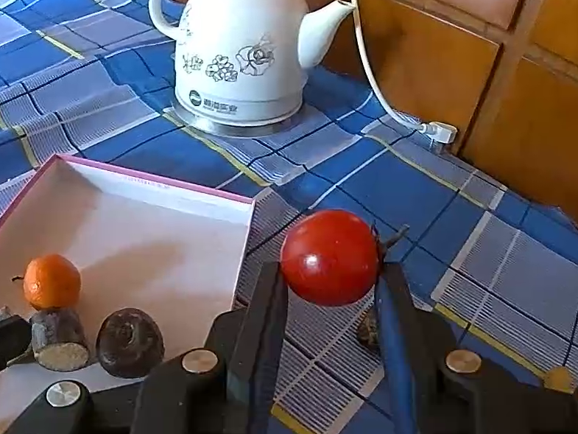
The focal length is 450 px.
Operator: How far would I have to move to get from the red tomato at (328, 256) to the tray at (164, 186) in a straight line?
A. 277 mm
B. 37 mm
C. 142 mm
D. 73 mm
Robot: A
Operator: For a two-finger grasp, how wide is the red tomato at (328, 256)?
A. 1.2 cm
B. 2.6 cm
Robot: B
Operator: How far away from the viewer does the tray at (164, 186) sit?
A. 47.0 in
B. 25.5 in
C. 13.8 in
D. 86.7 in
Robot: C
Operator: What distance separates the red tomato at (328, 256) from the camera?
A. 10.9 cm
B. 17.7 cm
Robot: A
